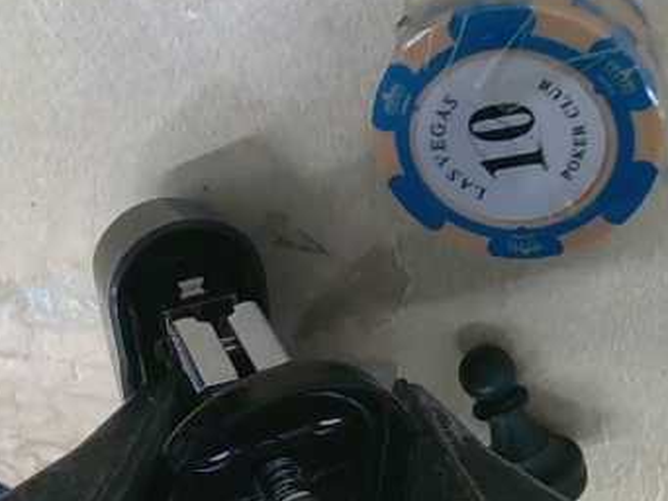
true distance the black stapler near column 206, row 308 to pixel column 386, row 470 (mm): 45
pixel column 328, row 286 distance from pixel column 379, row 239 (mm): 17
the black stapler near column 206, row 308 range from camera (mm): 147
